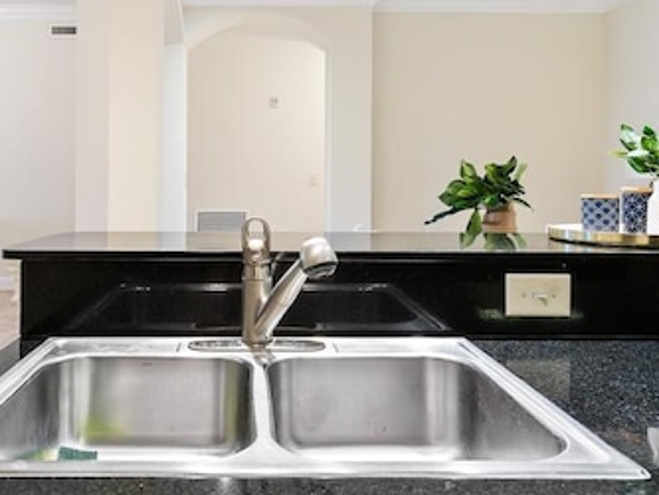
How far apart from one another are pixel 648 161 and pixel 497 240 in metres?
0.34

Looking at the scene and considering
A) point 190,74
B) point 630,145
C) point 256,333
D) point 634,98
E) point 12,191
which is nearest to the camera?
point 256,333

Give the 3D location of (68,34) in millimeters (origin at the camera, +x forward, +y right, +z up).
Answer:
(5447, -2452, 1990)

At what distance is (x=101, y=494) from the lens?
1.87 ft

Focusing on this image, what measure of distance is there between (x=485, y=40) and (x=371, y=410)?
15.1ft

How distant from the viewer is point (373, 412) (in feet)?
3.55

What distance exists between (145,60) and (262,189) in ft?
12.8

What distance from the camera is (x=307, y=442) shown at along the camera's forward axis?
1058 millimetres

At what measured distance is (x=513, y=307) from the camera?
1.15m

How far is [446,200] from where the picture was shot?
7.47 feet

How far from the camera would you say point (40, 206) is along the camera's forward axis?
5.65 meters

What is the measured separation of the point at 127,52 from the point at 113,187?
0.71m

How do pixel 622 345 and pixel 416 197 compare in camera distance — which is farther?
pixel 416 197

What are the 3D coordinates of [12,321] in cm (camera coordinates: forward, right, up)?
(459, -240, -56)

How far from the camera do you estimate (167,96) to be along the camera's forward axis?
4891 mm

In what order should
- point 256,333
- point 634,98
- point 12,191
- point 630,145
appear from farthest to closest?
point 12,191 > point 634,98 > point 630,145 > point 256,333

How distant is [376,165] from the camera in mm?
5087

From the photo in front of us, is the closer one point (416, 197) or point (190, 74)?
point (416, 197)

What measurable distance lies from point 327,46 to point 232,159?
8.12 ft

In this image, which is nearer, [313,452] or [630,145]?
[313,452]

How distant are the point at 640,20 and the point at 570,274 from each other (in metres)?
4.31

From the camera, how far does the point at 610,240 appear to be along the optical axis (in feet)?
4.27

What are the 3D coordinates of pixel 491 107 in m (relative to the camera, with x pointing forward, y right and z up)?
(5.13, 1.32, 1.16)
